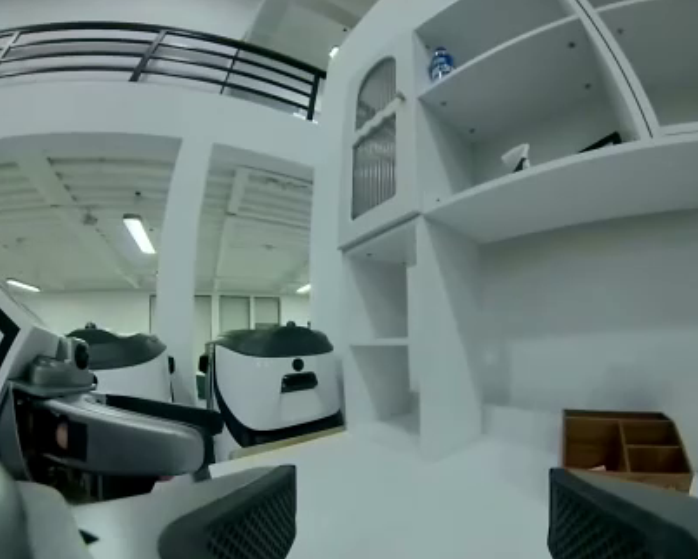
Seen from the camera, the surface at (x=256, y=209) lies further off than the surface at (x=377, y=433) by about 243.6 centimetres.
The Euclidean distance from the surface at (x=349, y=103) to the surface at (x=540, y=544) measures 114.9 centimetres.
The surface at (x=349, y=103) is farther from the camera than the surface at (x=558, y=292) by 35.4 centimetres.
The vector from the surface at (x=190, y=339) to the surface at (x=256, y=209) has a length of 189.4 centimetres.
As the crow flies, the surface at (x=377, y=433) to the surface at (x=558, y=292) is 57.8 centimetres.
